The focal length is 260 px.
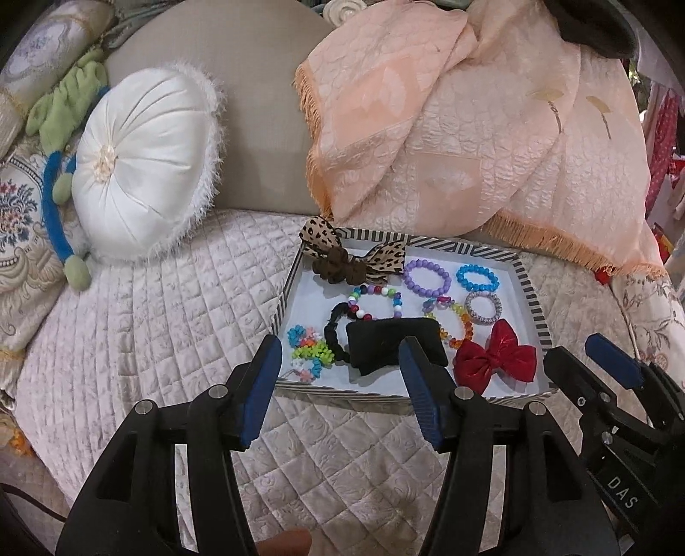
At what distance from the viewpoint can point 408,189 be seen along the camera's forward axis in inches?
15.28

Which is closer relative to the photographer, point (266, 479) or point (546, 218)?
point (266, 479)

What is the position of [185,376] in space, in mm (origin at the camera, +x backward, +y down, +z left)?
(-253, 110, 176)

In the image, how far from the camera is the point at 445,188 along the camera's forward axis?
360 mm

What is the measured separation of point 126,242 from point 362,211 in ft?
1.333

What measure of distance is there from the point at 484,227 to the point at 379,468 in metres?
0.383

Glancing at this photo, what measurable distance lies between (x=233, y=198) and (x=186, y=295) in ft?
0.821

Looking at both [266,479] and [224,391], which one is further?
[266,479]

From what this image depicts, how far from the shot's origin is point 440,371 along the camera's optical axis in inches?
3.51

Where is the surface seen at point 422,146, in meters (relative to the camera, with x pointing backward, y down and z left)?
(-0.344, -0.199, -0.125)

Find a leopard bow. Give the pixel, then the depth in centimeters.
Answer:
(385, 258), 34.4 centimeters

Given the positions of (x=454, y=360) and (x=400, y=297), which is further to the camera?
(x=400, y=297)

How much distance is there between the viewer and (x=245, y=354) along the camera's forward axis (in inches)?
11.00

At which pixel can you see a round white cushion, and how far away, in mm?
[144,171], 296 mm

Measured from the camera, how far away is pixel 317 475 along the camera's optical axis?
192 millimetres

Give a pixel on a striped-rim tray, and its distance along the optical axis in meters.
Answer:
(531, 295), 0.299 meters

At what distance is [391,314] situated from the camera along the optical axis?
1.022 ft

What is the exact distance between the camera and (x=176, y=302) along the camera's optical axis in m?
0.323

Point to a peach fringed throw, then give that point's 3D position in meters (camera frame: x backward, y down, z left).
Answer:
(472, 128), at (-0.306, -0.224, -0.196)

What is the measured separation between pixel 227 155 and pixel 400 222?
1.120 feet

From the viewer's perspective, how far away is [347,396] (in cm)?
23.0
